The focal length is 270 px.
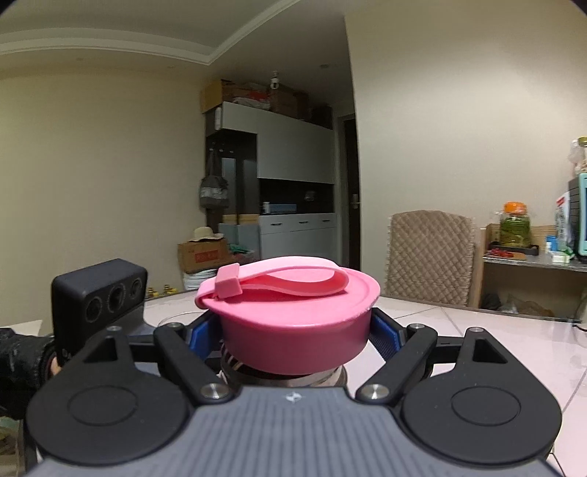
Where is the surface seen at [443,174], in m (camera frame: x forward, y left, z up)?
(1.156, -0.719, 0.356)

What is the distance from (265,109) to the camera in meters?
2.497

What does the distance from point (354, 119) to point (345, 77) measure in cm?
72.6

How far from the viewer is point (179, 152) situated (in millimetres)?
2233

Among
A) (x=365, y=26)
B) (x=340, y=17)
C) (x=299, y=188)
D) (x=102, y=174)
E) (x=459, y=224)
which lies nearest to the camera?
(x=459, y=224)

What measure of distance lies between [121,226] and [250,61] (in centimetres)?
184.1

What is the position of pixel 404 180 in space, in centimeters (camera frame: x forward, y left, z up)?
(132.0, -57.2, 35.3)

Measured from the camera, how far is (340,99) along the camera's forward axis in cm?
300.9

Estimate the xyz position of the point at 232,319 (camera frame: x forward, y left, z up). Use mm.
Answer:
(105, 25, -29)

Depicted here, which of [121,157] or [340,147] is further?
[340,147]

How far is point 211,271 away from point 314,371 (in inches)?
88.74

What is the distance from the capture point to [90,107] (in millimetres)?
1590

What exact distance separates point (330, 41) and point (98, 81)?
2.030 meters

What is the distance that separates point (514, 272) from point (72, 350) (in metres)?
1.331

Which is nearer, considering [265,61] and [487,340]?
[487,340]

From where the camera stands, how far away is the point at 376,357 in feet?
1.206

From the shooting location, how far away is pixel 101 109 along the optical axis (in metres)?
1.665

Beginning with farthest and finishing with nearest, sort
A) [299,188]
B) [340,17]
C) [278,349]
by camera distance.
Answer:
[299,188], [340,17], [278,349]

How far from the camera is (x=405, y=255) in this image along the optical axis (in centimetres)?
119.7

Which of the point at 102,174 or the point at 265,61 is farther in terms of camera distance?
the point at 265,61

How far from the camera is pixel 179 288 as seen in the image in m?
2.296

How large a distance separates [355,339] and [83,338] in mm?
157

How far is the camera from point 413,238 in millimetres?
1175
